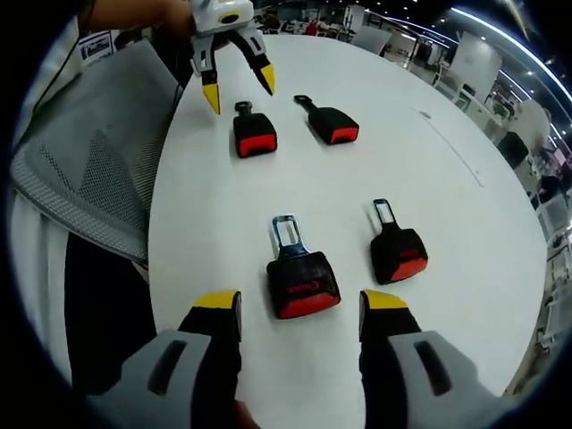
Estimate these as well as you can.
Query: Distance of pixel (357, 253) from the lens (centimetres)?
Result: 17.2
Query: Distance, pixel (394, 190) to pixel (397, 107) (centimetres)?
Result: 33.6
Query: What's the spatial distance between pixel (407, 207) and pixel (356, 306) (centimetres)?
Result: 14.1
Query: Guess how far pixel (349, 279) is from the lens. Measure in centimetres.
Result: 15.8
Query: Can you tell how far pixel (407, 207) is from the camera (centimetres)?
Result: 20.8
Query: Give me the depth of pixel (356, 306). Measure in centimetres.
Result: 14.5
